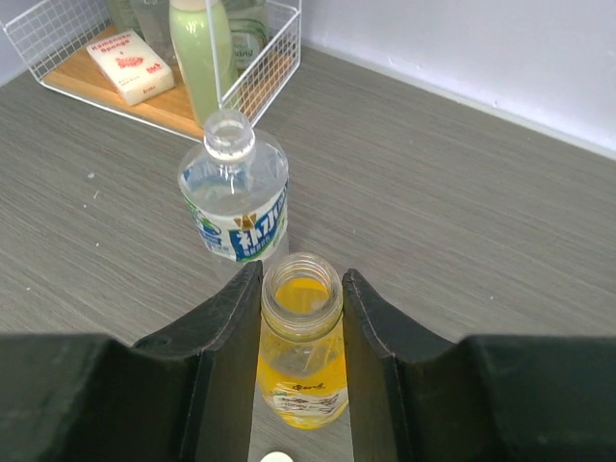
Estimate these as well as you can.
Between the point at (376, 68) and the point at (244, 155), the one more in the foreground is the point at (244, 155).
The point at (292, 110) sits 19.8 inches from the camera.
A string stretched from the point at (292, 110) to the point at (376, 68) would measure 6.6 inches.
The distance between the lens and the point at (110, 324) is 13.8 inches.
By my estimate, the point at (23, 312) is 13.9 inches from the camera.
Seen from the camera, the point at (266, 78) lies at a depth of 20.0 inches.
The distance from the camera to the point at (529, 444) is 1.2 inches.
